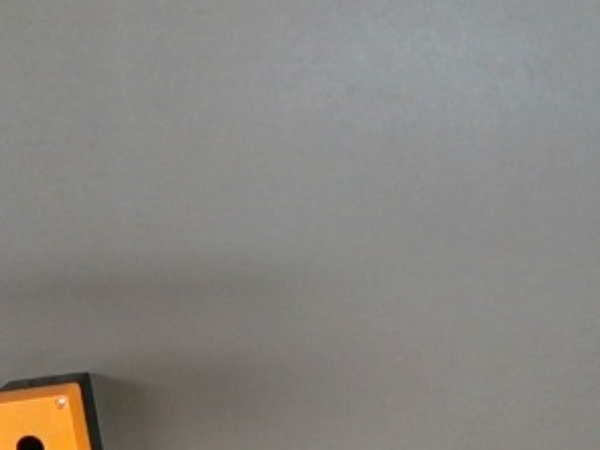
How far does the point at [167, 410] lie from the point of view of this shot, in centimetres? 64.4 cm
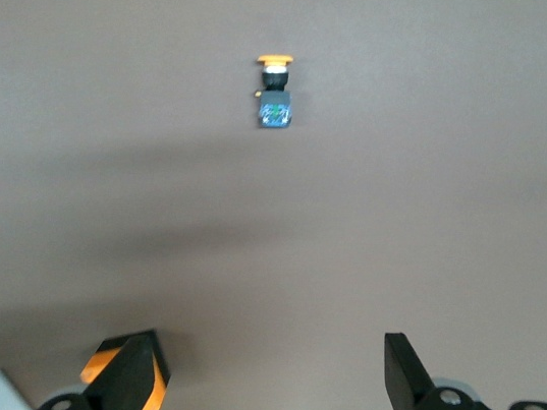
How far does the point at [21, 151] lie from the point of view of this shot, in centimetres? 46.3 cm
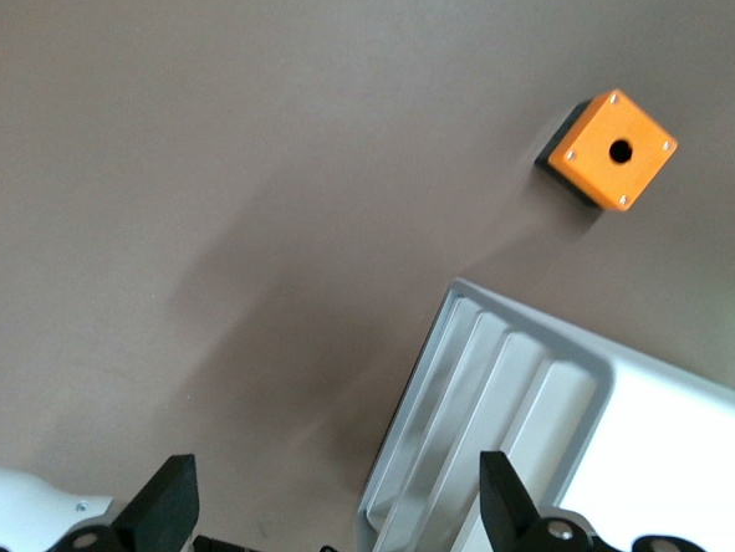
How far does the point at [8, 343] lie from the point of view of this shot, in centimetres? 46.7 cm
